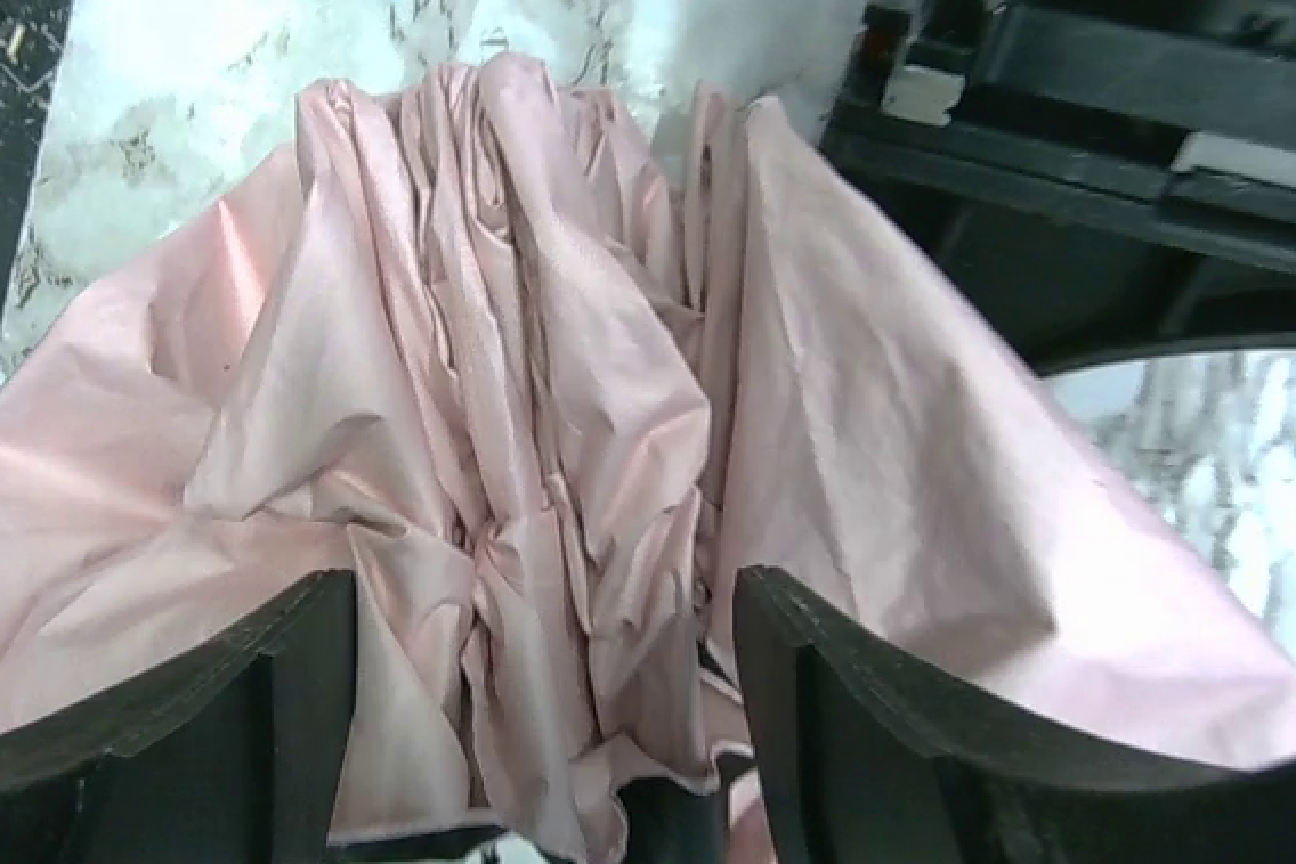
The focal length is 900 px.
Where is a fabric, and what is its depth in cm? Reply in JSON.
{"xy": [473, 365], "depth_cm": 15.3}
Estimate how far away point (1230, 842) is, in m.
0.041
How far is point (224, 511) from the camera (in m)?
0.148
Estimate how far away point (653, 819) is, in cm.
17.1
